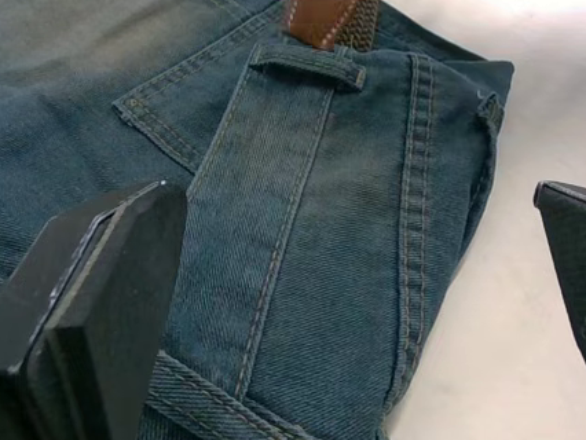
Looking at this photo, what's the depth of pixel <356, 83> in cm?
24.3 cm
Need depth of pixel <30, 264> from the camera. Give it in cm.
6.9 cm
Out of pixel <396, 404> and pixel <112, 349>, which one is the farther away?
pixel <396, 404>
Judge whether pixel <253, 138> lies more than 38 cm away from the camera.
no
